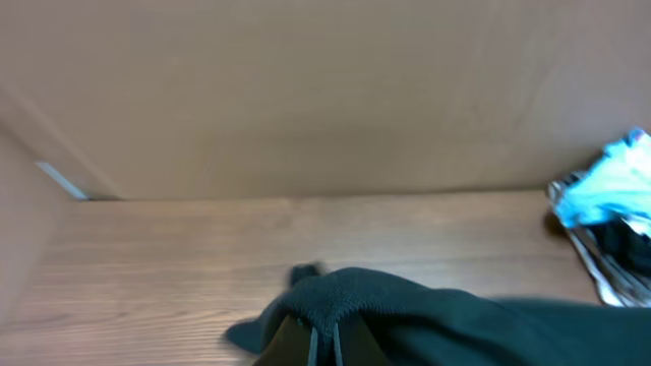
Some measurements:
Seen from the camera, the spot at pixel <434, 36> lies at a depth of 448 millimetres.
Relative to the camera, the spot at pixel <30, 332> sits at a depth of 578 millimetres.
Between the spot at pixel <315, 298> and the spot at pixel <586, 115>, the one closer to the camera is the spot at pixel <315, 298>.
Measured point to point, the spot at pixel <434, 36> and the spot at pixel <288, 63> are 206 millimetres apart.
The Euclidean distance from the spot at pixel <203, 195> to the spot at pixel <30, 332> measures 379 millimetres.
